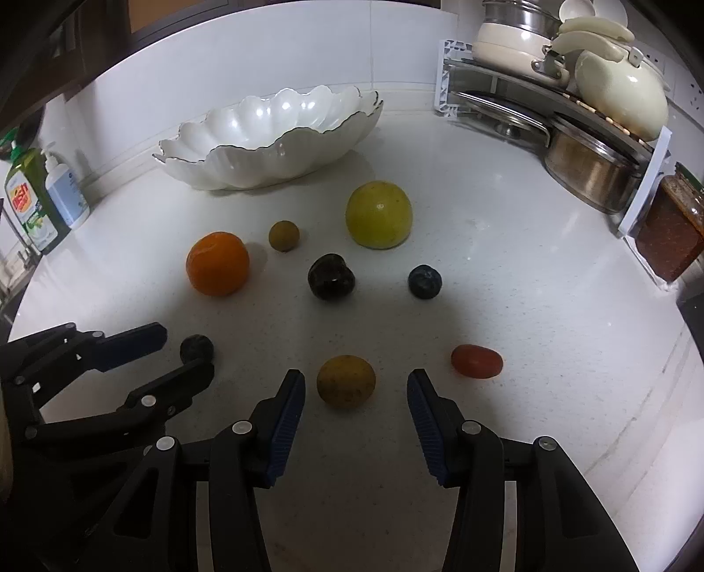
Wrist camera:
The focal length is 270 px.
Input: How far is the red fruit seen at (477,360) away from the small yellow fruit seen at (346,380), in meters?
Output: 0.068 meters
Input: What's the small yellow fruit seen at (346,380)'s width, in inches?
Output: 1.1 inches
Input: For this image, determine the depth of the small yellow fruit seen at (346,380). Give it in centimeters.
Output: 11.8 centimeters
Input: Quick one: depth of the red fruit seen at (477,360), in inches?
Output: 5.0 inches
